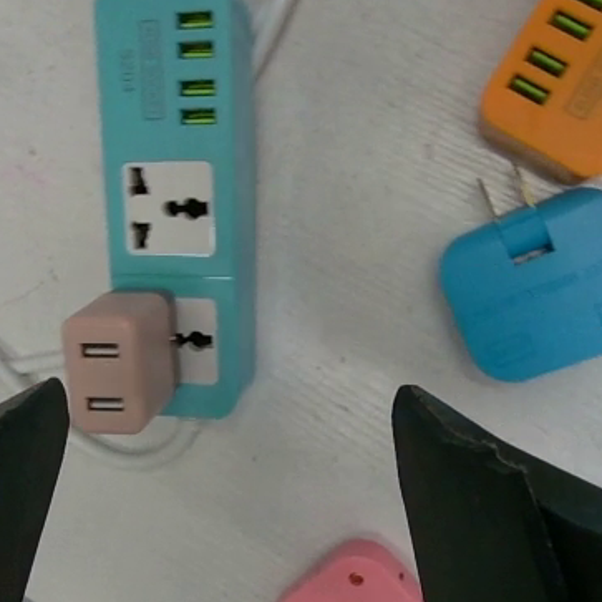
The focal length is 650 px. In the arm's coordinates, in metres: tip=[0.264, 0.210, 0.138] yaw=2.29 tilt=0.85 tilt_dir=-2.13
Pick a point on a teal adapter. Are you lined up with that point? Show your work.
Teal adapter: pixel (173, 30)
Where the gripper would land if lowered vertically: (332, 343)
Gap right in the image ~ -0.047 m
Gap up in the image ~ 0.110 m
Image right, in the arm's axes = (cos(yaw), sin(yaw)) = (cos(2.29), sin(2.29)) = (-0.659, 0.752)
Image up, in the arm's axes = (-sin(yaw), cos(yaw)) = (-0.752, -0.659)
Move = gap right * image right + gap up * image up = -0.047 * (-0.659, 0.752) + 0.110 * (-0.752, -0.659) = (-0.052, -0.108) m
New position = tip + move = (0.264, 0.210) + (-0.052, -0.108) = (0.212, 0.102) m
Length of the move = sqrt((-0.052)**2 + (-0.108)**2) = 0.120 m
Lined up (within 0.02 m)? 0.120 >= 0.02, so no
